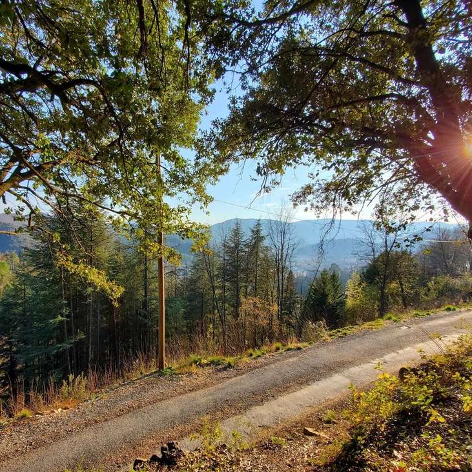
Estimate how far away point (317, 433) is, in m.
3.80
